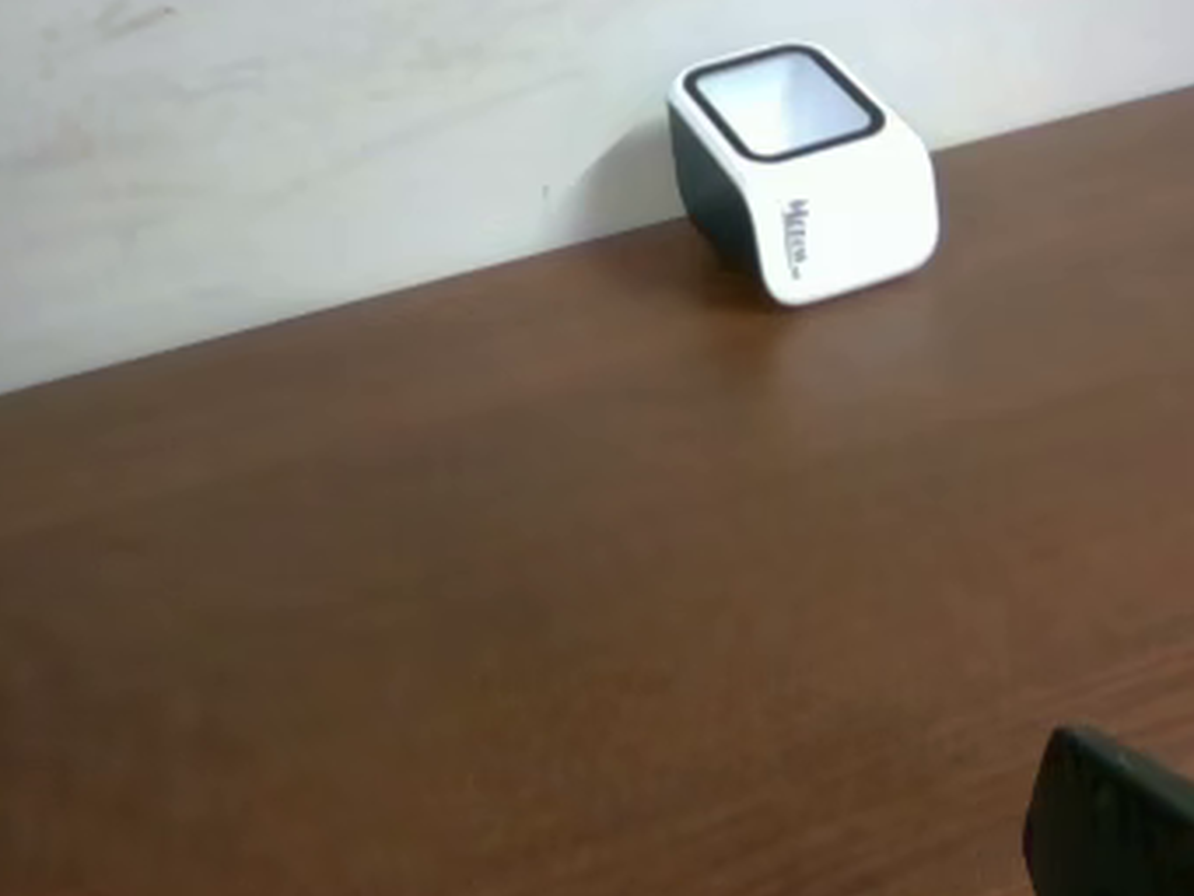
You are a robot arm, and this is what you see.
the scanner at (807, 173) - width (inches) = 4.5
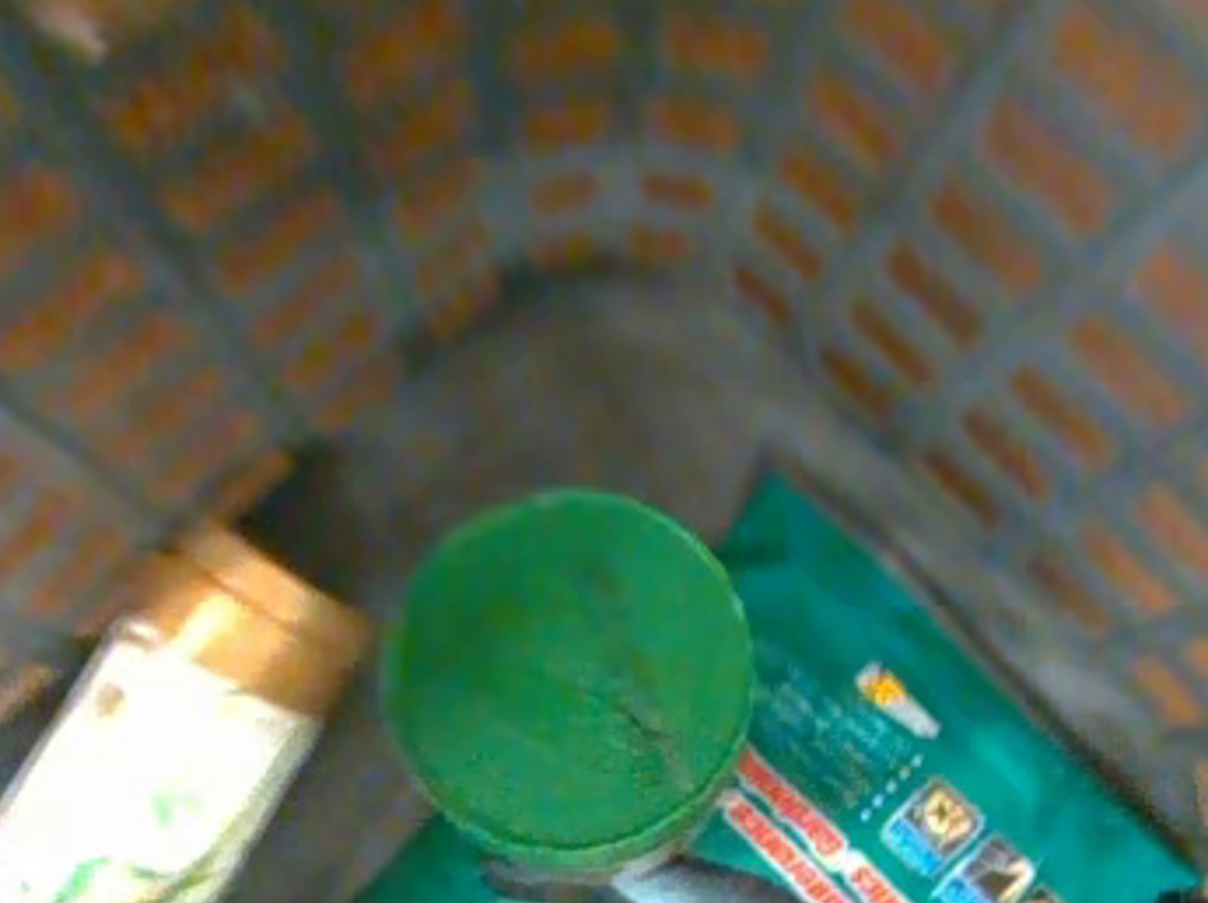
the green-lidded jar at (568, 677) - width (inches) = 2.6
